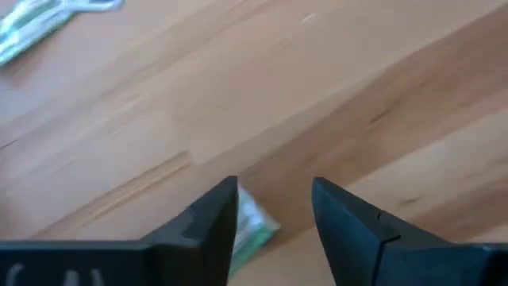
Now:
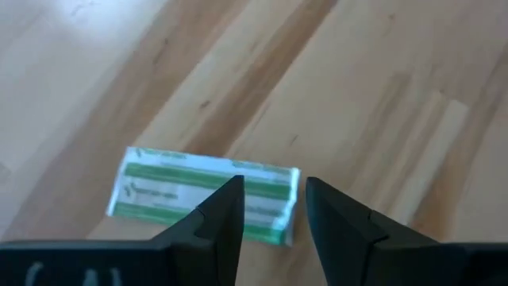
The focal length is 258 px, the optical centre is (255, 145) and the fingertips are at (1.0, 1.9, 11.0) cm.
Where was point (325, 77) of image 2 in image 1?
out of view
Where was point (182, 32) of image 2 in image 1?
[417, 98]
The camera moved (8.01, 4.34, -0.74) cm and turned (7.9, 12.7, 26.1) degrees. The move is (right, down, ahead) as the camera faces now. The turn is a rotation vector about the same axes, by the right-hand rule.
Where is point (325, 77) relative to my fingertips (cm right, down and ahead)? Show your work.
In image 1: out of view, so can't triangulate
Estimated depth ≈ 13.7 cm
Right of the camera = (x − centre x) × depth / focal length = (325 − 255) × 13.7 / 258 = 3.7 cm
Down from the camera = (y − centre y) × depth / focal length = (77 − 145) × 13.7 / 258 = -3.6 cm
Offset = (right, down, depth) − fingertips = (3.7, -3.6, 13.7) − (1.0, 1.9, 11.0) = (2.7, -5.5, 2.7) cm
If I closed now, would that point be between the fingertips? no
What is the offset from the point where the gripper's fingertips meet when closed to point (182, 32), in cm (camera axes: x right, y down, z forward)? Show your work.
In image 1: (417, 98)
Lens distortion: small
Corrected for the turn = (417, 98) rotated by (-7.9, -12.7, -26.1) degrees = (320, 89)
Parallax in x = 320 − 182 = 138 px
Pixels from centre = 320 − 255 = 65 px
Depth = (focal length × move right − pixels from centre × move ahead) / parallax = (258 × 8.01 − 65 × (-0.74)) / 138 = (2066.58 − (-48.1)) / 138 = 2114.68 / 138 = 15.3 cm
Right of the camera = (x − centre x) × depth / focal length = (182 − 255) × 15.3 / 258 = -4.3 cm
Down from the camera = (y − centre y) × depth / focal length = (32 − 145) × 15.3 / 258 = -6.7 cm
Offset = (right, down, depth) − fingertips = (-4.3, -6.7, 15.3) − (1.0, 1.9, 11.0) = (-5.3, -8.6, 4.3) cm
If I closed now, would that point be between the fingertips? no
